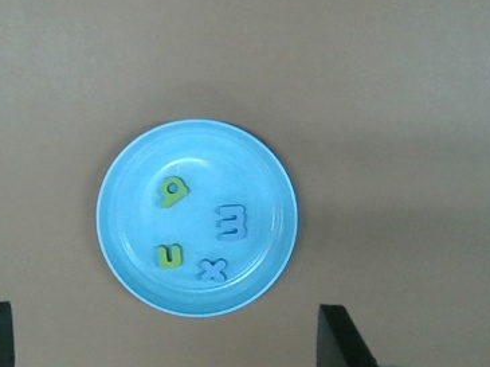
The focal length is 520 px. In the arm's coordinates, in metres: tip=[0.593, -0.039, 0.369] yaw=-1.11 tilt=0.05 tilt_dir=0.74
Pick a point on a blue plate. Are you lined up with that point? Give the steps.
Blue plate: pixel (198, 206)
Where the gripper would land: (193, 184)
Gap right in the picture ≈ 0.004 m
Gap up in the picture ≈ -0.023 m
Picture right, in the arm's axes = (cos(yaw), sin(yaw)) = (cos(-1.11), sin(-1.11)) = (0.445, -0.896)
Picture up, in the arm's axes = (-sin(yaw), cos(yaw)) = (0.896, 0.445)
Move = gap right × picture right + gap up × picture up = 0.004 × (0.445, -0.896) + (-0.023) × (0.896, 0.445) = (-0.019, -0.014) m
Target = tip + move = (0.593, -0.039) + (-0.019, -0.014) = (0.574, -0.053) m
Length of the move = √((-0.019)² + (-0.014)²) = 0.024 m
Lined up (within 0.02 m)? 0.024 ≥ 0.02, so no
